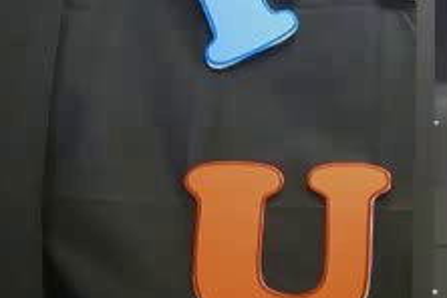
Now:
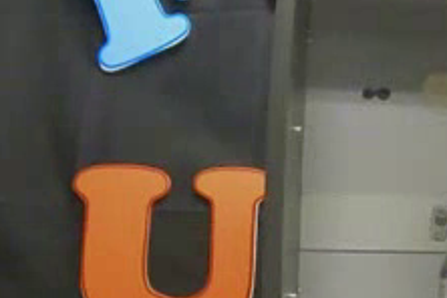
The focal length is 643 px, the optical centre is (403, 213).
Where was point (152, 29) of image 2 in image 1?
[258, 25]
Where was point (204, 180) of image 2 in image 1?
[318, 176]
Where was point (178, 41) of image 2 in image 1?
[285, 37]
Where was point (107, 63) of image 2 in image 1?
[214, 60]
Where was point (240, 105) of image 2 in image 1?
[353, 101]
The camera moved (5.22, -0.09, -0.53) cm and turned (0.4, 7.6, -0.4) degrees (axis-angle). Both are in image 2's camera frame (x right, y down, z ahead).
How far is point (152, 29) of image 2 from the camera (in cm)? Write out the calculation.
Same point in image 1: (258, 25)
Lens distortion: too large to triangulate
Depth ≈ 94.0 cm
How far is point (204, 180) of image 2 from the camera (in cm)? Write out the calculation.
Same point in image 1: (318, 176)
Lens distortion: too large to triangulate
Depth ≈ 88.4 cm
